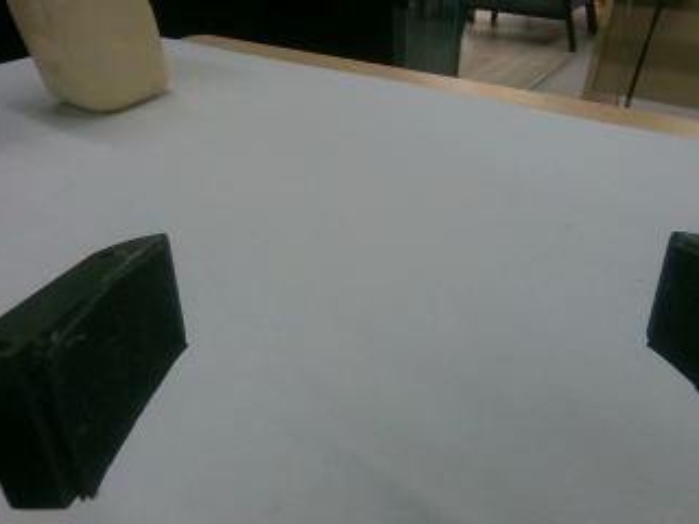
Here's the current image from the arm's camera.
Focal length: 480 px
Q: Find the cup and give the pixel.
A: (92, 51)
